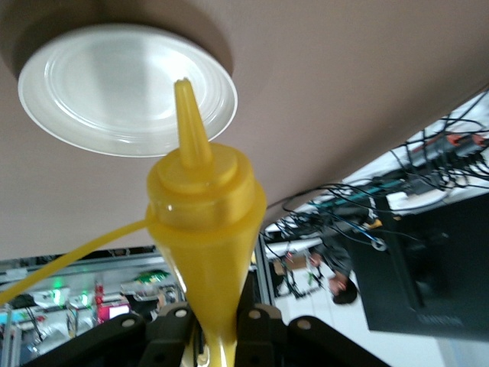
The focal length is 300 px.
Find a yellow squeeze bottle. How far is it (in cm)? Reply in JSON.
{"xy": [208, 202], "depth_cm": 8.9}
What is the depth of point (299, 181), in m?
0.66
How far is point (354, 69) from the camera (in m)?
0.34
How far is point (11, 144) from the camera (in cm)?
35.0
